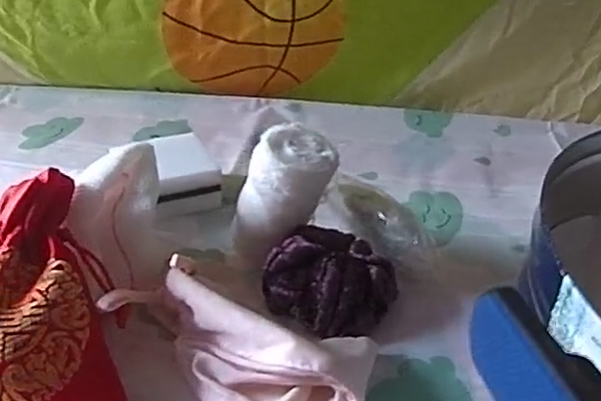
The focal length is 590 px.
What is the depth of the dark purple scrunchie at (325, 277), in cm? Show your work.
Real size ≈ 5.9 cm
Edge pixels: (270, 252), (386, 312)
Apparent size = √((386 - 270)² + (312 - 252)²) = 131 px
Depth = focal length × real size / apparent size = 590 × 5.9 / 131 = 26.6 cm
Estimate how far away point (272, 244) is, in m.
0.279
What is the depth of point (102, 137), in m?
0.459
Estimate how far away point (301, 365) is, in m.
0.196
